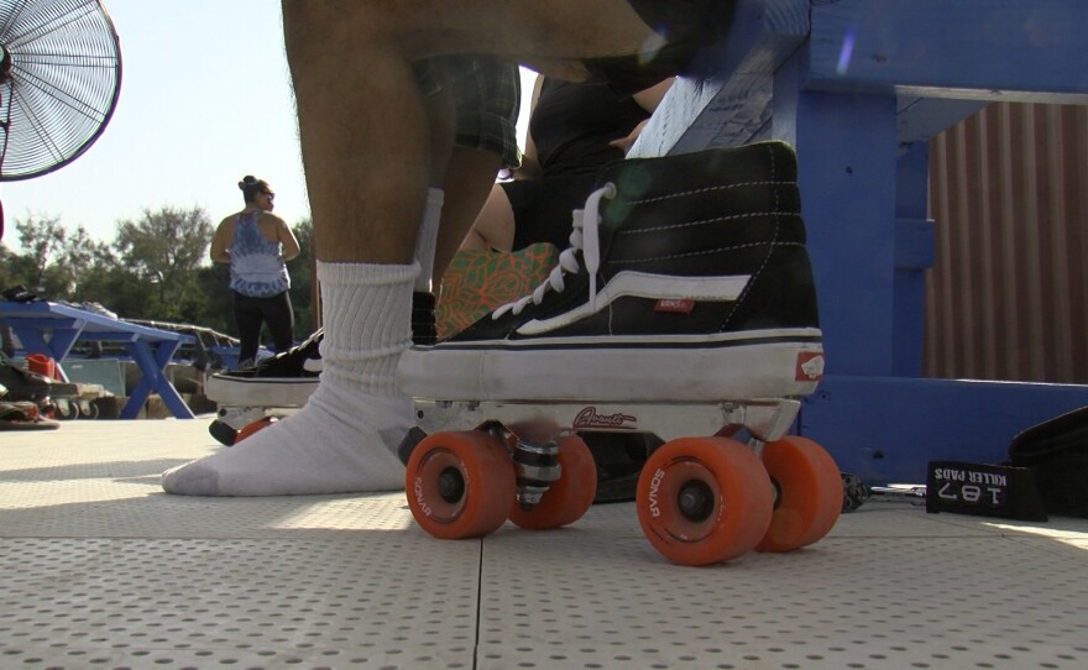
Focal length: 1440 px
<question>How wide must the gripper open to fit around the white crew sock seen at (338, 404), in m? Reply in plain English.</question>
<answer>0.083 meters, roughly.</answer>
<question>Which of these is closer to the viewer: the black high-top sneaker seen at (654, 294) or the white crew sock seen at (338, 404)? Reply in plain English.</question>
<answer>Should be the black high-top sneaker.</answer>
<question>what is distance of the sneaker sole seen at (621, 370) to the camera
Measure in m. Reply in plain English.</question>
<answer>That's 0.821 meters.</answer>
